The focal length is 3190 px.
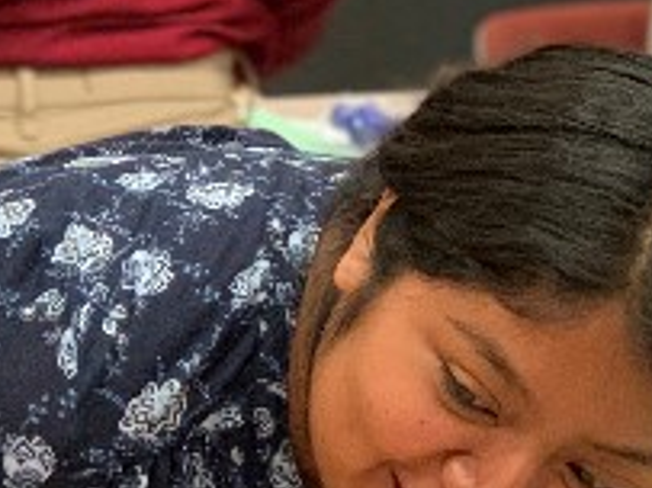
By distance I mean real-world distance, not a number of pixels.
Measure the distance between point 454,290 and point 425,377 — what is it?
43 millimetres

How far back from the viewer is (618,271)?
4.87 feet

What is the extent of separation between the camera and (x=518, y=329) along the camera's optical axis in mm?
1477

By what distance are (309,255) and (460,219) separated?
193 mm

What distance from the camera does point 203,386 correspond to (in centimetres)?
167

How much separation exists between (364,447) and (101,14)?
1.02 metres

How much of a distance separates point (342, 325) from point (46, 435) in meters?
0.17

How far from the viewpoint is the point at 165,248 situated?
5.53 ft

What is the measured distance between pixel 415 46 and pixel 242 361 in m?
2.69

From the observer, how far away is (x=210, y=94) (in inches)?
102

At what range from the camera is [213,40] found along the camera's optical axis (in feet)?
8.51

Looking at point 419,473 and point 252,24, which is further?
point 252,24

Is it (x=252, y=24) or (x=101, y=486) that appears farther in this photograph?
(x=252, y=24)

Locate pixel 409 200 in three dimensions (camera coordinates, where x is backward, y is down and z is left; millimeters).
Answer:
(-1554, -21, -41)

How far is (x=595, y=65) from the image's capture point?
1568 millimetres

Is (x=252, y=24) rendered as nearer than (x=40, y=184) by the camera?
No

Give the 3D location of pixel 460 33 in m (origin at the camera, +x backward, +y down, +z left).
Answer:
(-4.35, -0.29, -0.18)

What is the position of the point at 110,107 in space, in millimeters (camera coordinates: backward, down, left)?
(-2504, -106, 168)

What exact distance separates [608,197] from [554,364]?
88 mm

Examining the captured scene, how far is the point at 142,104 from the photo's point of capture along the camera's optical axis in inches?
99.3

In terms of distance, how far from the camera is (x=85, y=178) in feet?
5.72
